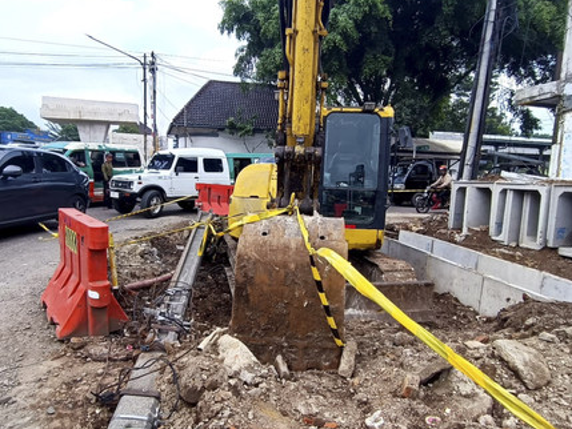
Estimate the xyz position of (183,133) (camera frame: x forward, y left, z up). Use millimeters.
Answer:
(24931, 6483, 5082)

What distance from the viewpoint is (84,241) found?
10.9 ft

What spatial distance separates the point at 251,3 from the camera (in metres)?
15.7

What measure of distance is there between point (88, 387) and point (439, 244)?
5.70 m

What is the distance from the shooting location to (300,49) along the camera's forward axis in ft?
13.7

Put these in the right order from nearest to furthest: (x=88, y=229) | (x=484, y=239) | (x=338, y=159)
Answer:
(x=88, y=229)
(x=338, y=159)
(x=484, y=239)

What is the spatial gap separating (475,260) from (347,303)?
2326mm

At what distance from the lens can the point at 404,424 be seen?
226 cm

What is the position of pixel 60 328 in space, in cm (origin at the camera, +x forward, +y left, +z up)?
(332, 190, -96)

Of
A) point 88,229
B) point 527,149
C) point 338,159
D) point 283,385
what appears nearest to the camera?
point 283,385

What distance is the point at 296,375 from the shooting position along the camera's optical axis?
9.38ft

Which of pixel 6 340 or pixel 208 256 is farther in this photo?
pixel 208 256

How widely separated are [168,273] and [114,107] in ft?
88.6

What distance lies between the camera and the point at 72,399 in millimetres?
2529

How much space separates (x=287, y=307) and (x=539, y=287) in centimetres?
335

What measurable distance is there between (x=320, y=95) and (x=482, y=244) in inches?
138

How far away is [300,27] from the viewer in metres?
4.19

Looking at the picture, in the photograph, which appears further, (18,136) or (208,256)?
(18,136)

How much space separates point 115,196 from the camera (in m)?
10.8

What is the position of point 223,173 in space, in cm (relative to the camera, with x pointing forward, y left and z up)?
(1209, 191, 123)

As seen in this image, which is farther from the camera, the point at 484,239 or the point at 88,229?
the point at 484,239

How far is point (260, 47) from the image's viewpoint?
54.2 feet

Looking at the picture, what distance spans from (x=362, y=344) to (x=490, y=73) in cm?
1001
